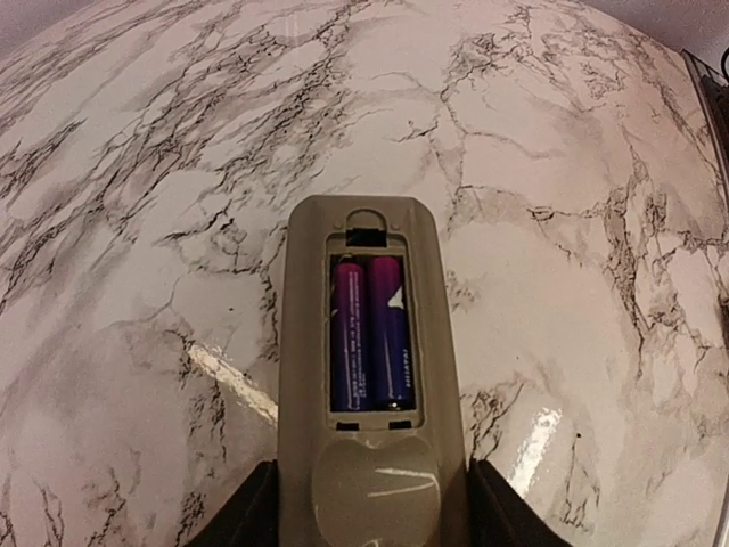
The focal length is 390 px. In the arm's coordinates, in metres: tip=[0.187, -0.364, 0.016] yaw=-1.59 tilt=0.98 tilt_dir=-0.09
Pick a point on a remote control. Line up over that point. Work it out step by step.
Remote control: pixel (370, 457)
Where the gripper would land: (375, 481)
Offset right in the image ≈ -0.002 m
Offset up in the image ≈ 0.005 m
Image right, in the arm's axes = (cos(yaw), sin(yaw)) = (cos(-1.59), sin(-1.59)) = (-0.019, -1.000)
Image up, in the arm's axes = (-sin(yaw), cos(yaw)) = (1.000, -0.019)
Move = offset right × image right + offset up × image up = -0.002 × (-0.019, -1.000) + 0.005 × (1.000, -0.019) = (0.005, 0.002) m
Target = tip + move = (0.187, -0.364) + (0.005, 0.002) = (0.192, -0.362) m
Length of the move = √(0.005² + 0.002²) = 0.005 m
Lined up to begin with (within 0.02 m)? 0.005 < 0.02, so yes
